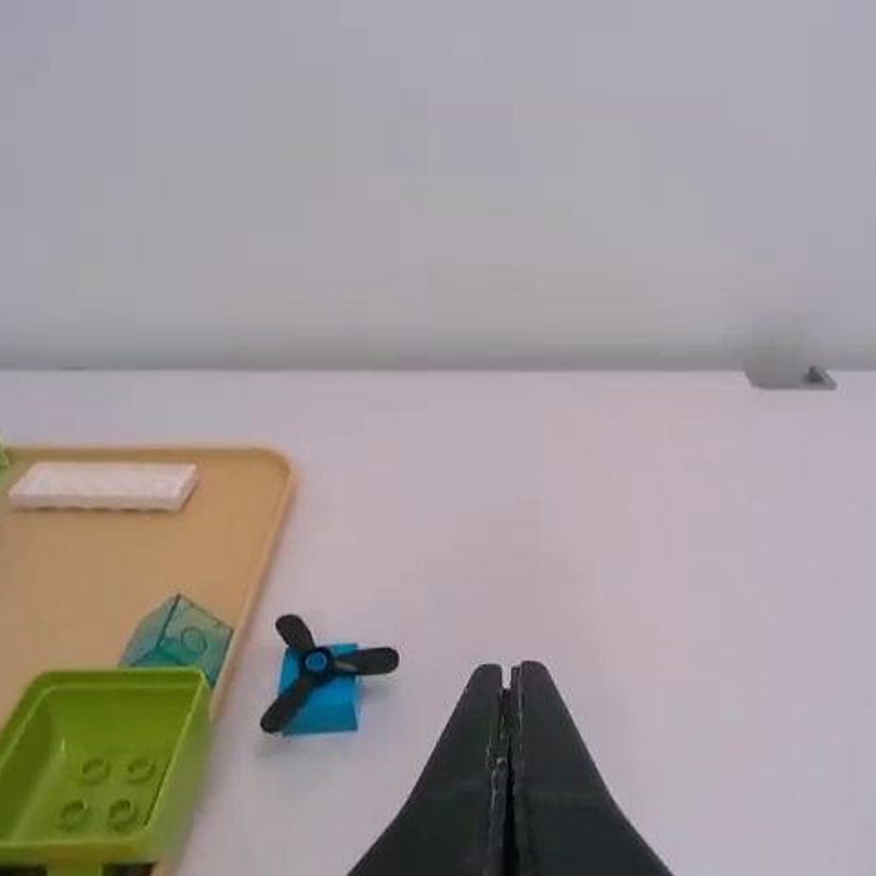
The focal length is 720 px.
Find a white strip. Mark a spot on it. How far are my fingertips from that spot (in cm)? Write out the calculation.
Where the fingertips would meet: pixel (504, 703), depth ≈ 9.5 cm
White strip: pixel (53, 484), depth ≈ 41.3 cm
Forward = object depth − fingertip depth = 41.3 − 9.5 = 31.8 cm
Right of the fingertips ≈ -26.2 cm
Down from the fingertips ≈ -1.1 cm
Distance = √(forward² + right² + down²) = √(31.8² + (-26.2)² + (-1.1)²) = 41.2 cm
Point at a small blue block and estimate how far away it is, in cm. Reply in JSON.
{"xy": [329, 712], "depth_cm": 28.9}
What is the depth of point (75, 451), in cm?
44.8
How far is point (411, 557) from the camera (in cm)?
38.2
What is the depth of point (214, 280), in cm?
54.9
